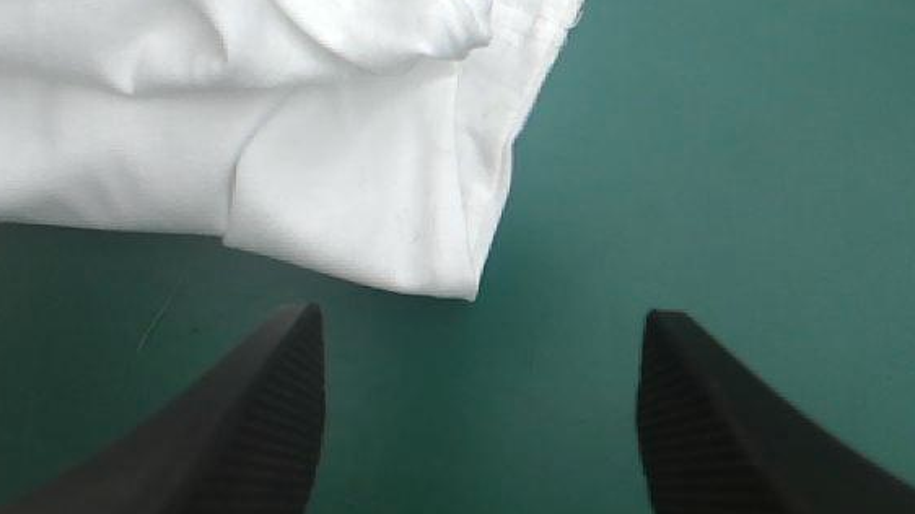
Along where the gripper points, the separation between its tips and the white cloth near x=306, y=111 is 133 mm.
